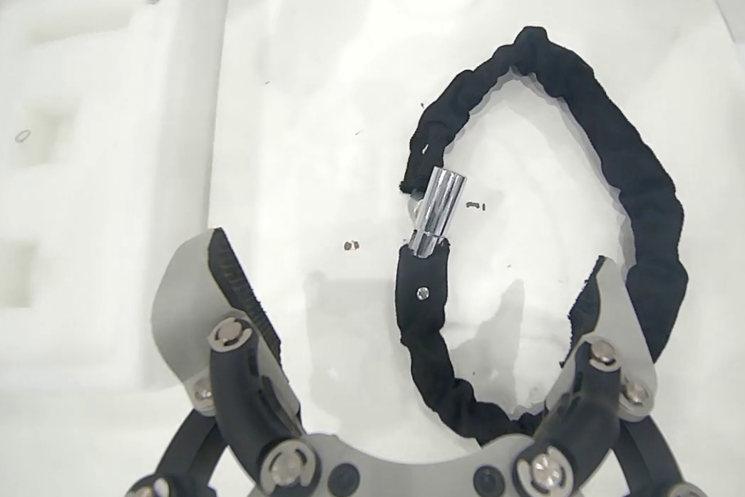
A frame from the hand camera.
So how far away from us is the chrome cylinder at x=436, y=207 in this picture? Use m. 0.181
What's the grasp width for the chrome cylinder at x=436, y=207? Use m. 0.018
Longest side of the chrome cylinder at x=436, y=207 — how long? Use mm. 48
